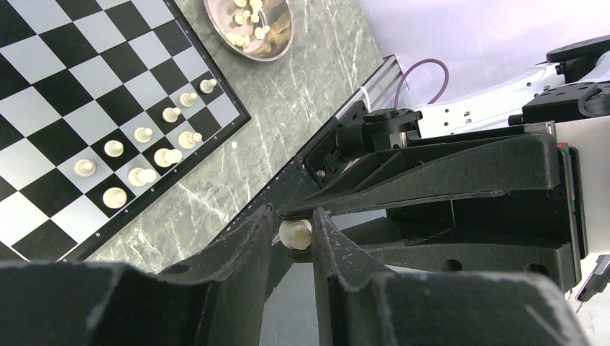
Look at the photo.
Question: Which side, right or left, should the arm veer to avoid clipping the tiny cream pawn at [187, 97]?
Answer: Right

Question: After turning this image 90 degrees to the right, is the black-and-white checkered board at [104, 59] in the top or bottom half?
Answer: Top

